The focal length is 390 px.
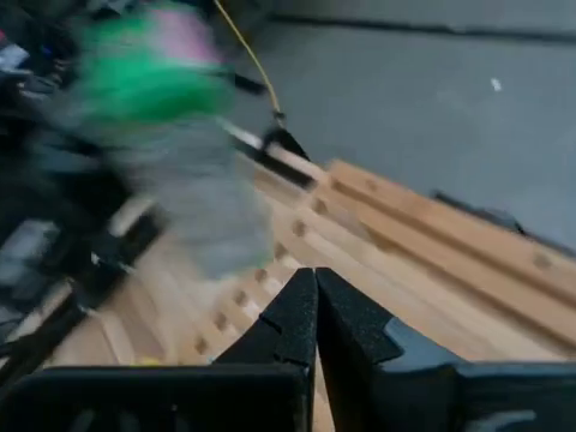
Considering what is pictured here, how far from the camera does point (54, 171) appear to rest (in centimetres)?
22.2

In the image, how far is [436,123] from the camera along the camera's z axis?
1711 millimetres

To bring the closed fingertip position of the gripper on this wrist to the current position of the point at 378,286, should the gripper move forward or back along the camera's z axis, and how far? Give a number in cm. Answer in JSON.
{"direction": "forward", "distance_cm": 17.8}

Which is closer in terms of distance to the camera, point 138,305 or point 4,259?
point 4,259

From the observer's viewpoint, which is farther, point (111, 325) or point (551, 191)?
point (551, 191)

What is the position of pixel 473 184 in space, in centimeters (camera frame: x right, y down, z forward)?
(68.7, -11.8, 145.0)

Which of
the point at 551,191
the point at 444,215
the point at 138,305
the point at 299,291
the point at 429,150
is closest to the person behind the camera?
the point at 299,291

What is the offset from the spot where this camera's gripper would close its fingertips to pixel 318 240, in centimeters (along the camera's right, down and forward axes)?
(1.8, 0.3, 23.0)

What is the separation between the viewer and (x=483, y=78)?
1713 mm

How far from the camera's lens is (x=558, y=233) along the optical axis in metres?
1.210

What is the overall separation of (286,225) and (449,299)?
161 mm

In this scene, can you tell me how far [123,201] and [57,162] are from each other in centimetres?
4.3

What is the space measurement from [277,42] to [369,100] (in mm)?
1249

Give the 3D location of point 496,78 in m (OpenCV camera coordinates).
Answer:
(0.894, -0.591, 1.674)

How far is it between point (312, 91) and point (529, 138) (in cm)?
124.4

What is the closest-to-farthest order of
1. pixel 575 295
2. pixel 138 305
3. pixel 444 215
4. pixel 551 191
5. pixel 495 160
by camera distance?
pixel 575 295
pixel 444 215
pixel 138 305
pixel 551 191
pixel 495 160

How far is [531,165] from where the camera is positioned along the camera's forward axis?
137.8 centimetres

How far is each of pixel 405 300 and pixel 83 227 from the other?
0.714 feet

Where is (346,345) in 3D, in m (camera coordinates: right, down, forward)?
(0.011, 0.024, 0.073)

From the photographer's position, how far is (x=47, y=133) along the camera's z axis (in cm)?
25.5

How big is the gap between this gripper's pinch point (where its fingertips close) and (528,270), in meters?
0.193

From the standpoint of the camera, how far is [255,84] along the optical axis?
269.3cm

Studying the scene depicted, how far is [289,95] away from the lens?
2434mm

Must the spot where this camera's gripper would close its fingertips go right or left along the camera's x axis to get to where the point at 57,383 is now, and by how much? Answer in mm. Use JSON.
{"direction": "left", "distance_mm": 29}

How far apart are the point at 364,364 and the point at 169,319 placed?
23.93 inches

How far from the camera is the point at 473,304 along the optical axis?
9.74 inches

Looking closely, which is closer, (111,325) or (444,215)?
(444,215)
